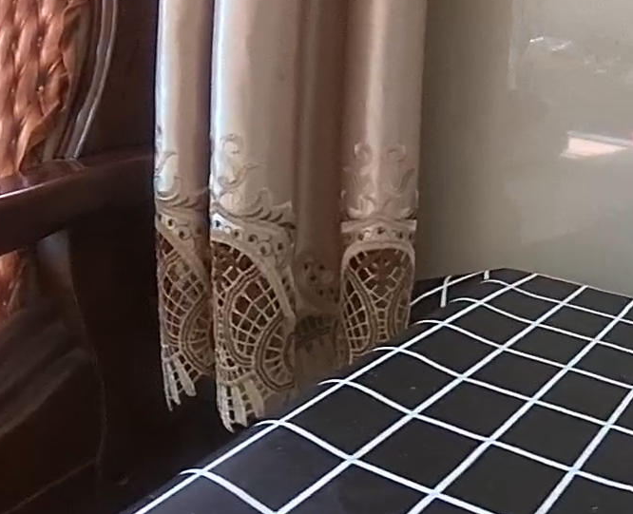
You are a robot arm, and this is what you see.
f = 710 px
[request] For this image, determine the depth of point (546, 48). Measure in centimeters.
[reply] 51.8 centimeters
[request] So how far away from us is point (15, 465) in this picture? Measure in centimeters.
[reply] 57.3 centimeters
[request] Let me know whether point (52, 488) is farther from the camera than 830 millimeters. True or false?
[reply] False
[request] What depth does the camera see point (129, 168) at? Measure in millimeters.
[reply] 607 millimeters
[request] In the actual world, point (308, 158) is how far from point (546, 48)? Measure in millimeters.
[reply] 202 millimeters
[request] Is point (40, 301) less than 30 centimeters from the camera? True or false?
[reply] False
